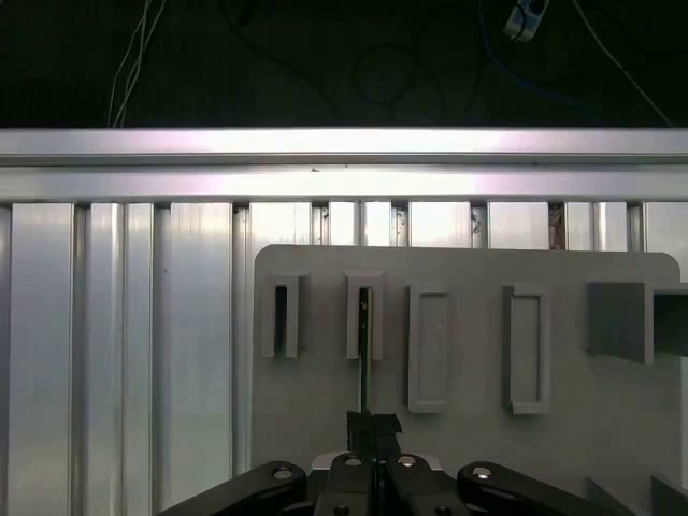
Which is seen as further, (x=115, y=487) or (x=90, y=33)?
(x=90, y=33)

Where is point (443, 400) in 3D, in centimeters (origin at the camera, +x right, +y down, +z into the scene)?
(4.6, 6.2, 19.4)

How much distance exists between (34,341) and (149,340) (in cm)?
5.8

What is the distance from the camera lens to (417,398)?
0.19 m

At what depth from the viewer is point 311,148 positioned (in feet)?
0.70

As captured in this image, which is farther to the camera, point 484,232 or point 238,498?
point 484,232

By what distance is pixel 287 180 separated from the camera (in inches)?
8.47

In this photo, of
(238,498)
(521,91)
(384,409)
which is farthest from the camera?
(521,91)

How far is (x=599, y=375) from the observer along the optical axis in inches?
8.04

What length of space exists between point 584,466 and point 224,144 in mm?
236

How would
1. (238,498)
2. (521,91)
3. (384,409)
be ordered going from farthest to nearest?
1. (521,91)
2. (384,409)
3. (238,498)

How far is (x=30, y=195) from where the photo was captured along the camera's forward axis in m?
0.21

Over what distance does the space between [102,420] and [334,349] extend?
0.401 feet

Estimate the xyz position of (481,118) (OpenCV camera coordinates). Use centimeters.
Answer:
(34.6, -36.3, 105.6)

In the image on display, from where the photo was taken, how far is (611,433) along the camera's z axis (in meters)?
0.20

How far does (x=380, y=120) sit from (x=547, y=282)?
3.031 ft

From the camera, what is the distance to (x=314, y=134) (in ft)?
0.70

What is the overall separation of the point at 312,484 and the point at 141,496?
150mm

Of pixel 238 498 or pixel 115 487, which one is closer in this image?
pixel 238 498

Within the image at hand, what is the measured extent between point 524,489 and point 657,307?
15.2 cm

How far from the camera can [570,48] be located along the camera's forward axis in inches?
41.80

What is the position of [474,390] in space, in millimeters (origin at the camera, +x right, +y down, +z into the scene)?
(63, 61, 203)

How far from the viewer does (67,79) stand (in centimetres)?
106.5
